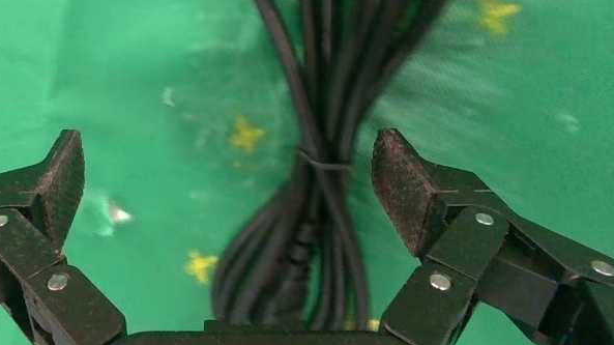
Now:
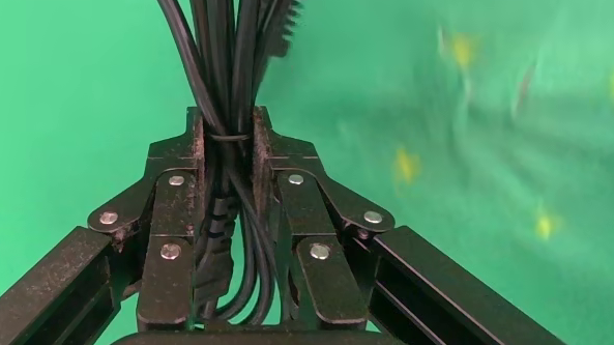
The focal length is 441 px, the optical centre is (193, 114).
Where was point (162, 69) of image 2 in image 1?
[1, 91]
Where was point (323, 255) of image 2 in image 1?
on the gripper
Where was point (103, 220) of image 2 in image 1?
on the gripper
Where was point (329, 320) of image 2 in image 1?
on the gripper
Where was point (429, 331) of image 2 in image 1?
on the gripper
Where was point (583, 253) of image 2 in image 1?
hidden
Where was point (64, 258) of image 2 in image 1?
on the gripper
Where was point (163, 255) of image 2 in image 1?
on the gripper
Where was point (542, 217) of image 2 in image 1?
hidden
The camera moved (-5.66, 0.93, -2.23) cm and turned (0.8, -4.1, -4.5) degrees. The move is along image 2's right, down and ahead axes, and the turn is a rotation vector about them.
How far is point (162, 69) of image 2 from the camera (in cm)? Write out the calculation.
Match in image 1: (1, 91)
Lens distortion: small
Corrected for the turn = (1, 91) rotated by (-0.8, 4.1, 4.5) degrees = (40, 84)
Parallax in x = 40 − 162 = -122 px
Pixels from centre = 40 − 193 = -153 px
Depth = (focal length × move right − pixels from centre × move ahead) ÷ parallax = (441 × (-5.66) − (-153) × (-2.23)) ÷ (-122) = (-2496.06 − 341.19) ÷ (-122) = -2837.25 ÷ (-122) = 23.3 cm
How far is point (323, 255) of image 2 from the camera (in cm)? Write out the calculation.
Match in image 1: it moves with the camera, so can't triangulate
Estimated depth ≈ 9.2 cm
